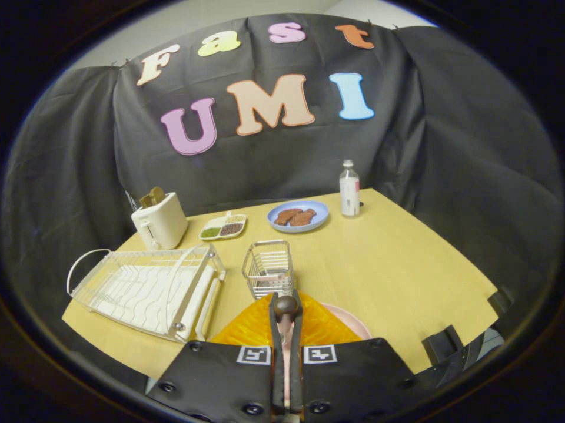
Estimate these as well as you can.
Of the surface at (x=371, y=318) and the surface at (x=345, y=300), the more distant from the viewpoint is the surface at (x=345, y=300).
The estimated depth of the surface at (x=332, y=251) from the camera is 461 millimeters.
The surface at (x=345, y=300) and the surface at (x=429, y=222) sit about 873 millimeters from each other.
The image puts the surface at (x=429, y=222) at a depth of 833 millimeters.
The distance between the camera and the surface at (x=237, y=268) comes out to 459 millimeters.
